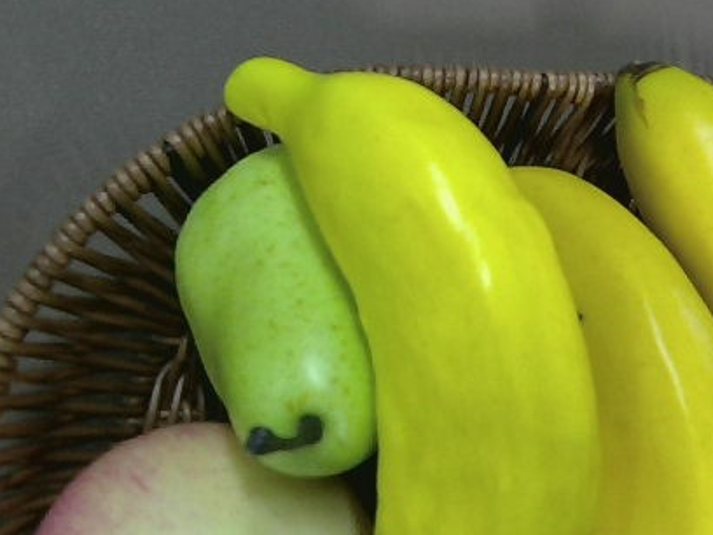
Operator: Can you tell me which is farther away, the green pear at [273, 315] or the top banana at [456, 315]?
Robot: green pear
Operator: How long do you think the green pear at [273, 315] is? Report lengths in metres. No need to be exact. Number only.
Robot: 0.07
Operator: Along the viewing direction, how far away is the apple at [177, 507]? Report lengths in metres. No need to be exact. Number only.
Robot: 0.16
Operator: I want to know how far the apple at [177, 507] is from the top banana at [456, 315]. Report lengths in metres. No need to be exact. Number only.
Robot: 0.08
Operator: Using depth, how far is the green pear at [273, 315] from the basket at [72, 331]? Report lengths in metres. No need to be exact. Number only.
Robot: 0.07
